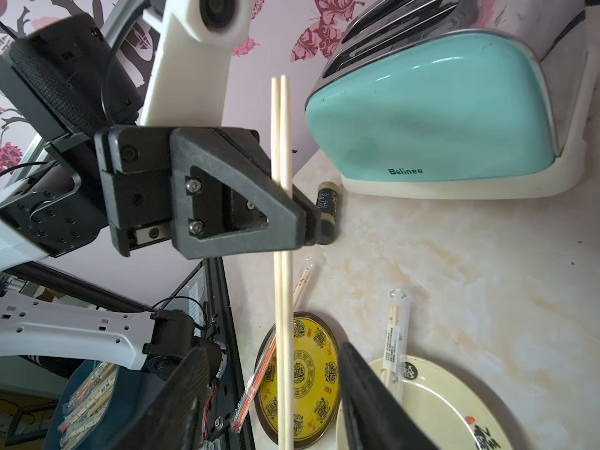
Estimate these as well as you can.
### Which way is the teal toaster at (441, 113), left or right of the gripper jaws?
right

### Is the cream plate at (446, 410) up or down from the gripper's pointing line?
down

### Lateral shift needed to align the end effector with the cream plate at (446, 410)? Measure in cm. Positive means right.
+16.2

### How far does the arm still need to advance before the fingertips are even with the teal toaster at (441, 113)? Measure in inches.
7.8

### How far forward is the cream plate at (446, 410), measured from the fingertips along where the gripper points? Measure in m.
0.073

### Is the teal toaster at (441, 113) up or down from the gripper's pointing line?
up

